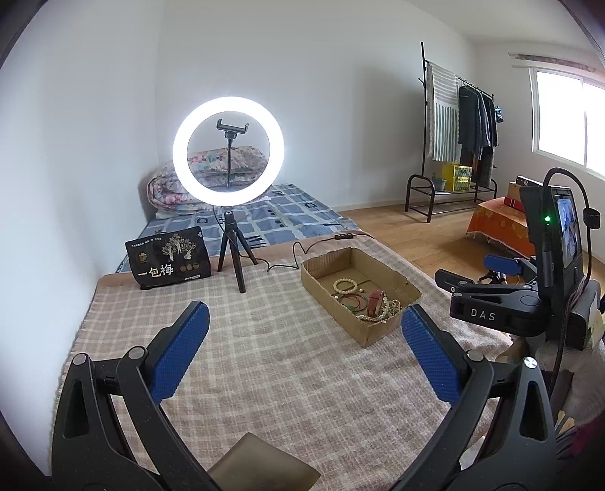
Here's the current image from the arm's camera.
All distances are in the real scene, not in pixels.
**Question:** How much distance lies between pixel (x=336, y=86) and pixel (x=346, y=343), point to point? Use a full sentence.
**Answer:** In the real scene, pixel (x=336, y=86) and pixel (x=346, y=343) are separated by 75.3 inches, point to point.

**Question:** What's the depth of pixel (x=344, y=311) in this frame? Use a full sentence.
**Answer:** From where the picture was taken, pixel (x=344, y=311) is about 16.4 inches away.

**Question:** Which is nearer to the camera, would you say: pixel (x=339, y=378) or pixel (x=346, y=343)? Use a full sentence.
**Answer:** Looking at pixel (x=339, y=378) and pixel (x=346, y=343), the camera sits closer to pixel (x=339, y=378).

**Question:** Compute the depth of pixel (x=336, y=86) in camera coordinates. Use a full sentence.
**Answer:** Seen from the camera, pixel (x=336, y=86) lies at a depth of 63.9 inches.

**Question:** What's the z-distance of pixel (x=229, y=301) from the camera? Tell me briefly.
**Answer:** The depth of pixel (x=229, y=301) is 20.8 inches.

